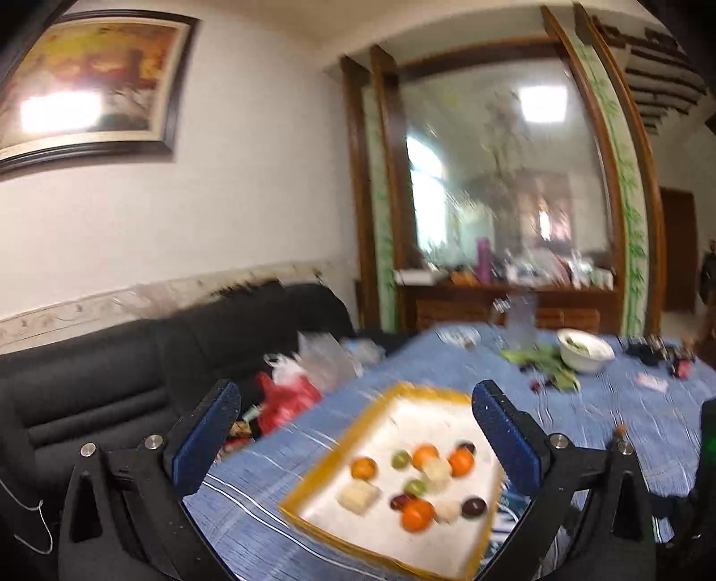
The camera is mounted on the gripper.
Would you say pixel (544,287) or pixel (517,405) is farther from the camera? pixel (544,287)
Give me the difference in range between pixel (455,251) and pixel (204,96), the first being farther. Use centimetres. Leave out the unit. 55.7
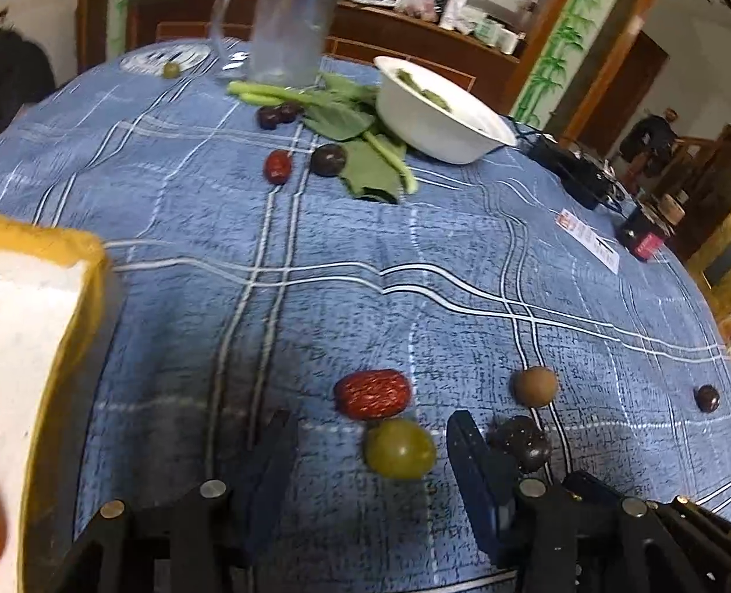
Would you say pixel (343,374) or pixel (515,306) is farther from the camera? pixel (515,306)
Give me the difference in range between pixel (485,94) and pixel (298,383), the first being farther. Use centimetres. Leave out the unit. 76.8
